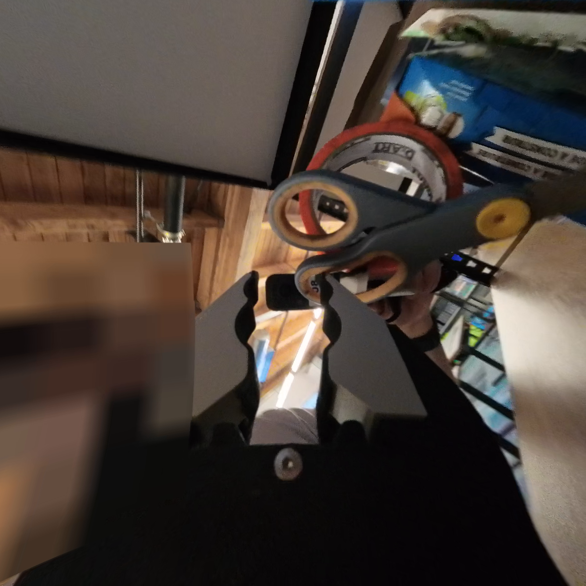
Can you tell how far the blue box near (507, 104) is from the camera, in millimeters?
approx. 121 mm

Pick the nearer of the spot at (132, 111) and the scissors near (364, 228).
the scissors near (364, 228)

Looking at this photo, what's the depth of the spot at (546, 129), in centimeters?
approx. 11.9 cm

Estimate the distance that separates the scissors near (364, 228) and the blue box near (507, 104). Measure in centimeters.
approx. 9.1 cm

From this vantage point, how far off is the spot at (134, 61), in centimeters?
approx. 37.2 cm

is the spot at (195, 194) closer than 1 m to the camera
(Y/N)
N

